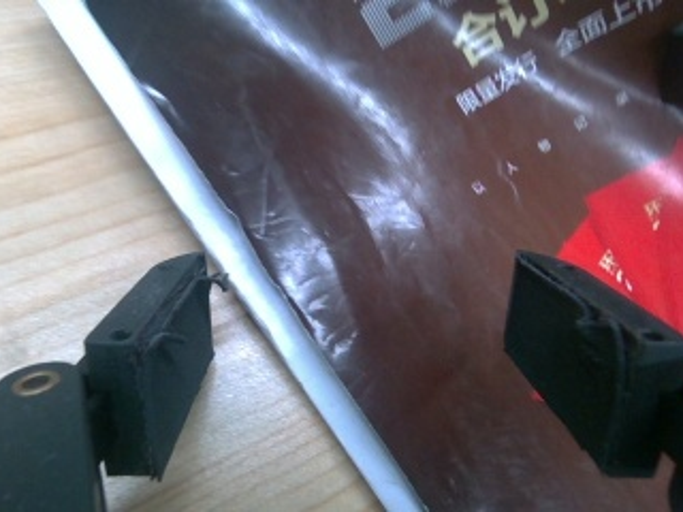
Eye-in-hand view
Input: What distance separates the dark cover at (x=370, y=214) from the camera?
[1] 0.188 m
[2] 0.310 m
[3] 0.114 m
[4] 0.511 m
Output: [3] 0.114 m
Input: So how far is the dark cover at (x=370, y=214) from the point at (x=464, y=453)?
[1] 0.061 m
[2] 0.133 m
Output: [1] 0.061 m
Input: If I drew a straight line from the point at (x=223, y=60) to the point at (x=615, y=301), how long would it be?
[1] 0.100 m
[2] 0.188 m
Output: [1] 0.100 m
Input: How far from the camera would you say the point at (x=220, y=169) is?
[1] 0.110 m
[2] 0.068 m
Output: [1] 0.110 m
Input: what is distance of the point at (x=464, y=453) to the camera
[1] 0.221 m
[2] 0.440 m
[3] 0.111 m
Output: [3] 0.111 m
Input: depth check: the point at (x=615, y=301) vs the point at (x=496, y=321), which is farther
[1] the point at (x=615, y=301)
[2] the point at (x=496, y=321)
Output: [2] the point at (x=496, y=321)
